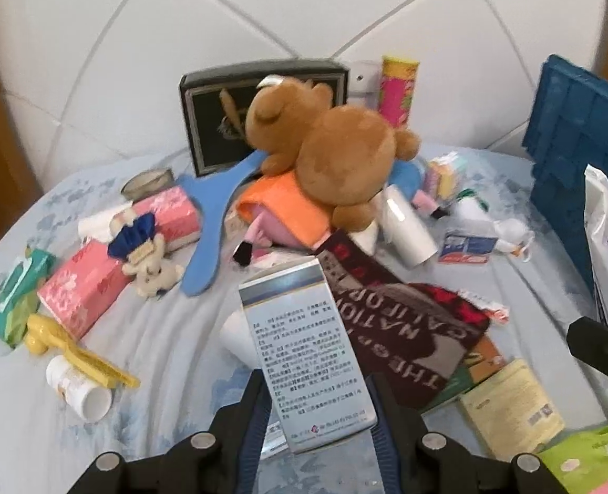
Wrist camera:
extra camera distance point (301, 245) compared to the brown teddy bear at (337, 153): 6.1 centimeters
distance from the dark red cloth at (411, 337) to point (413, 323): 1.8 centimeters
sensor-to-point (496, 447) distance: 21.5 centimeters
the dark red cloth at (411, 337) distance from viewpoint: 28.2 centimeters
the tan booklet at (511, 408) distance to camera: 24.1 centimeters
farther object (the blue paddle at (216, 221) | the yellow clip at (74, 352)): the blue paddle
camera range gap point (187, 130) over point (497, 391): 23.5 centimeters
